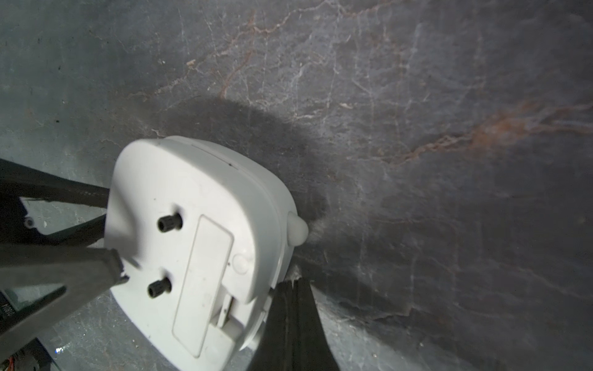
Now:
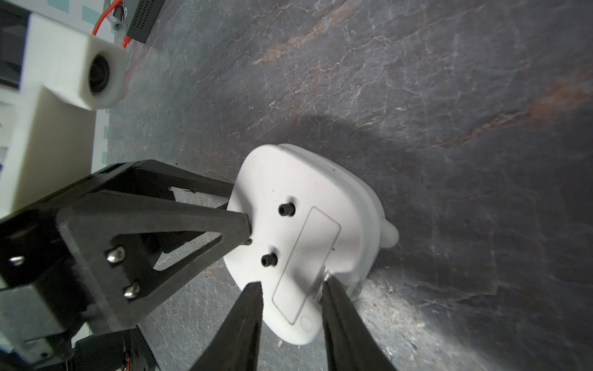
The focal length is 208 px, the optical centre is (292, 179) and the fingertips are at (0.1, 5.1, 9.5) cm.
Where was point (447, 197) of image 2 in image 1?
[380, 217]
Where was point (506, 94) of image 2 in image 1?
[455, 113]
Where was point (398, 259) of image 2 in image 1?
[324, 274]
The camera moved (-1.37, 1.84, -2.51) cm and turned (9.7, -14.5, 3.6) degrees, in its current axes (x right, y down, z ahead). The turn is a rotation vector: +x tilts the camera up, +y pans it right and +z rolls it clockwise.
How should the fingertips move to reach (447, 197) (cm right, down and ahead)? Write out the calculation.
Match in image 1: (380, 217)
Lens distortion: small
Corrected for the turn = (380, 217) rotated by (-9.7, 14.5, -3.6) degrees = (462, 256)
Shift in y = 256 − 197 = 59 px
Pixels from centre = 256 − 179 = 77 px
Depth = (focal length × move down − pixels from centre × move ahead) ÷ shift = (208 × 1.84 − 77 × (-2.51)) ÷ 59 = (382.72 − (-193.27)) ÷ 59 = 575.99 ÷ 59 = 9.8 cm
Right of the camera = (x − centre x) × depth ÷ focal length = (447 − 292) × 9.8 ÷ 208 = 7.3 cm
Down from the camera = (y − centre y) × depth ÷ focal length = (197 − 179) × 9.8 ÷ 208 = 0.8 cm
Offset = (right, down, depth) − fingertips = (7.3, 0.8, 9.8) − (0.1, 5.1, 9.5) = (7.2, -4.3, 0.3) cm
Would closing now pinch that exact spot? no
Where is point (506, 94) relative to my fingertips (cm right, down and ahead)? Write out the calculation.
Match in image 1: (455, 113)
Lens distortion: small
Corrected for the turn = (455, 113) rotated by (-9.7, 14.5, -3.6) degrees = (546, 123)
Shift in x = 546 − 506 = 40 px
Pixels from centre = 546 − 292 = 254 px
Depth = (focal length × move right − pixels from centre × move ahead) ÷ shift = (208 × (-1.37) − 254 × (-2.51)) ÷ 40 = (-284.96 − (-637.54)) ÷ 40 = 352.58 ÷ 40 = 8.8 cm
Right of the camera ≈ 9.1 cm
Down from the camera ≈ -3.4 cm
Offset = (right, down, depth) − fingertips = (9.1, -3.4, 8.8) − (0.1, 5.1, 9.5) = (9.0, -8.5, -0.7) cm
Would closing now pinch that exact spot? no
